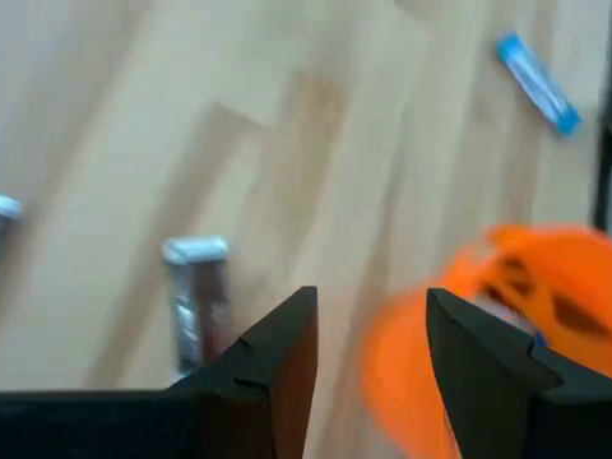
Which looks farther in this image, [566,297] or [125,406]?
[566,297]

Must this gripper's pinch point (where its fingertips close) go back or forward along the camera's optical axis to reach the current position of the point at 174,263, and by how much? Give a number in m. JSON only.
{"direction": "forward", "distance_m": 0.120}

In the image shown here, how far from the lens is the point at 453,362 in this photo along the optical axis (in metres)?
0.09

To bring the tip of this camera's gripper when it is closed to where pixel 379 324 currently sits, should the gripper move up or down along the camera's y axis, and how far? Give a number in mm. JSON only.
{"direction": "down", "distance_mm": 38}

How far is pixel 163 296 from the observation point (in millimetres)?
231

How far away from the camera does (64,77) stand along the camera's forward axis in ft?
0.78

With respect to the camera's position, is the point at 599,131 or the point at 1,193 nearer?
the point at 1,193

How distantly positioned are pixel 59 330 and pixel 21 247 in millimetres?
46

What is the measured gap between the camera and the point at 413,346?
18.7cm

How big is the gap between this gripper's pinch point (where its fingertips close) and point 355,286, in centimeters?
15.6

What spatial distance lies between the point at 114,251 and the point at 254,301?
3.15 inches

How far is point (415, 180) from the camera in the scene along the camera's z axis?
0.947 feet

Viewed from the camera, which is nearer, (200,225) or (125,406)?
(125,406)

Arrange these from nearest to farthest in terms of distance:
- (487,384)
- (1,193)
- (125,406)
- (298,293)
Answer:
(125,406), (487,384), (298,293), (1,193)

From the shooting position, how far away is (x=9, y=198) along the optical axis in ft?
0.72

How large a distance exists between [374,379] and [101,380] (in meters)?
0.14

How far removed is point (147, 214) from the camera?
0.774 ft

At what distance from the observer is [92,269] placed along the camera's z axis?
224 mm

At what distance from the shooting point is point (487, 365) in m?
0.07

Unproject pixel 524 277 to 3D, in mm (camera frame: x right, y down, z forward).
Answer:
(125, 27, 227)

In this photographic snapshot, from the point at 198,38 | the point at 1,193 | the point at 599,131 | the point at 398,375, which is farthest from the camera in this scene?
the point at 599,131

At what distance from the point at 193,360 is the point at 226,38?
0.643 feet

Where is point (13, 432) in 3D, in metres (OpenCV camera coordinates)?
(-0.026, 0.018, 0.038)

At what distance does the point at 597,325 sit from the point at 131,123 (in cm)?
28.5

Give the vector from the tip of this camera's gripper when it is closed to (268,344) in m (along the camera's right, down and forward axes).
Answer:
(-0.025, 0.000, -0.035)

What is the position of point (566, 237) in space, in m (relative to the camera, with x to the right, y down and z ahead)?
(0.116, 0.004, 0.174)

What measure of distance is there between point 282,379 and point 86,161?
21.2cm
